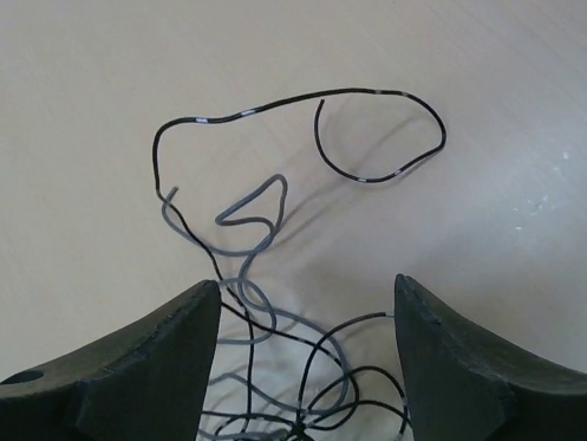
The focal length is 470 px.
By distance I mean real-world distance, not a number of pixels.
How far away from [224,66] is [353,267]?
0.112 meters

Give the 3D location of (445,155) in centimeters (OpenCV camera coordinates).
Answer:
(5.7, -2.4, 17.1)

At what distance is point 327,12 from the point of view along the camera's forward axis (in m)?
0.199

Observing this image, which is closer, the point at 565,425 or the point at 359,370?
the point at 565,425

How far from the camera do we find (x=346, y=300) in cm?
18.0

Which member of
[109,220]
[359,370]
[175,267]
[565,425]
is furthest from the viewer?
[109,220]

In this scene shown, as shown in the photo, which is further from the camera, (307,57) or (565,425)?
(307,57)

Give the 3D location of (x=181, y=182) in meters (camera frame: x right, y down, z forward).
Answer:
(-0.052, -0.018, 0.222)

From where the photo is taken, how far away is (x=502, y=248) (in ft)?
0.519

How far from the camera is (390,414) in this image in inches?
6.61

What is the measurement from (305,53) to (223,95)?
43 millimetres

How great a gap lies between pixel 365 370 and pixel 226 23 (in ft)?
0.548

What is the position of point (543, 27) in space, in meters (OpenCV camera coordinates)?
(0.089, -0.069, 0.161)

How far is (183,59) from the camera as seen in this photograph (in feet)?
0.755

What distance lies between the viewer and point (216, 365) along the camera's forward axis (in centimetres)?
20.2

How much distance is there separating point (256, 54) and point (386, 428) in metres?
0.165

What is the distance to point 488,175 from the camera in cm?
16.3

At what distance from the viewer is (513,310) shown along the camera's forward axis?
15.4 centimetres

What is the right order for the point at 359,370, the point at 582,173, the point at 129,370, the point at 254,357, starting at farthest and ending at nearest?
the point at 254,357 → the point at 359,370 → the point at 582,173 → the point at 129,370

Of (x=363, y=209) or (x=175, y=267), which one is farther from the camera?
(x=175, y=267)

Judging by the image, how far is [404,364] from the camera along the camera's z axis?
131mm

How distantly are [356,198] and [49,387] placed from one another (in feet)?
0.441

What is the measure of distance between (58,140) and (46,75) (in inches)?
1.64
